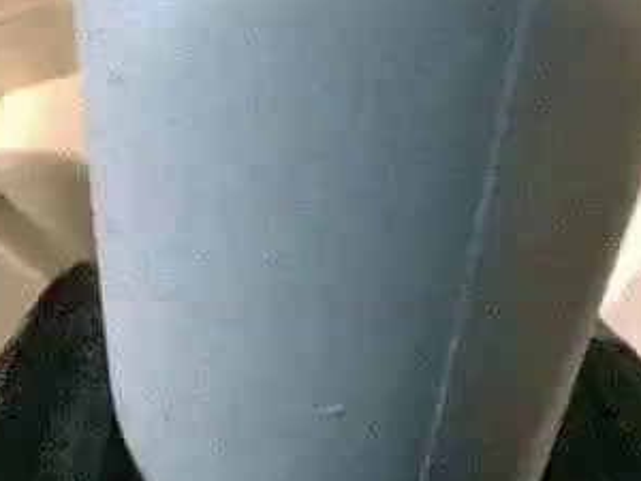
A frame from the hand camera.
camera depth of the tube near (417, 146) (millimetres):
49
distance camera to the spot at (413, 330) (millimetres):
55
camera-to-spot at (629, 477) distance (millimetres):
68
